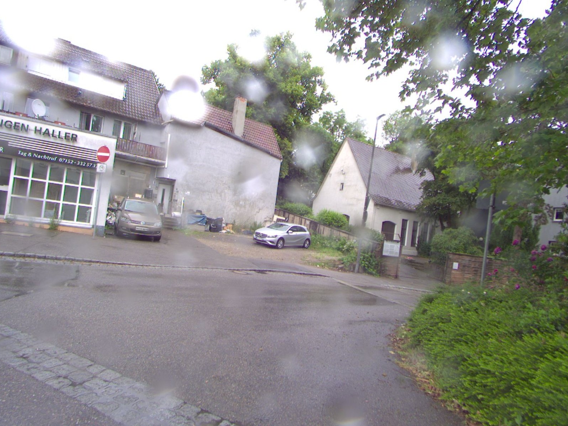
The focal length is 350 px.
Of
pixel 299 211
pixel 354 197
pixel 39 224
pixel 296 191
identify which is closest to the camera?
pixel 39 224

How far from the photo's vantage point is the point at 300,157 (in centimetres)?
5213

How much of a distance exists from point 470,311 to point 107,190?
1326 cm

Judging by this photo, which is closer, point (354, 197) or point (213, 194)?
point (213, 194)

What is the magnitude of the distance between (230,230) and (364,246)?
10.3 m

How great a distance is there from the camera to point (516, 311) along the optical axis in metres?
4.25

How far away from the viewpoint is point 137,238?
1524cm

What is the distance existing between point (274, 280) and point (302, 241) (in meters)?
10.9

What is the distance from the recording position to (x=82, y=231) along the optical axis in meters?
13.0

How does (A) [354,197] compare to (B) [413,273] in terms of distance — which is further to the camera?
(A) [354,197]

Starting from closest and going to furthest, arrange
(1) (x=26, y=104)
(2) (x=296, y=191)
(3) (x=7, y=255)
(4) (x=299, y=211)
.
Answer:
(3) (x=7, y=255) < (1) (x=26, y=104) < (4) (x=299, y=211) < (2) (x=296, y=191)

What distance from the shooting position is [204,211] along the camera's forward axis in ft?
84.9

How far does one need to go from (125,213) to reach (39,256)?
280 inches

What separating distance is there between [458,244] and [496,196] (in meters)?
17.2

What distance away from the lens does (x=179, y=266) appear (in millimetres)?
10380

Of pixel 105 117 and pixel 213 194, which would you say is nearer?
pixel 105 117

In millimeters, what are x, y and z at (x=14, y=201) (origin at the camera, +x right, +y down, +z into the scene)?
(-9851, -387, 12560)

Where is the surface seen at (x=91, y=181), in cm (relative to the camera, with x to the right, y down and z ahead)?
(-762, -118, 1371)

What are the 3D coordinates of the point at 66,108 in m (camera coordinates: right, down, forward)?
(-13.64, -6.31, 21.84)

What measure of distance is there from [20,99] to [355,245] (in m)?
21.3

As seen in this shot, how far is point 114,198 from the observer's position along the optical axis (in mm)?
23396

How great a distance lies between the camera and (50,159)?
12.3 metres

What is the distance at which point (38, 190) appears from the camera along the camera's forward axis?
42.9 ft
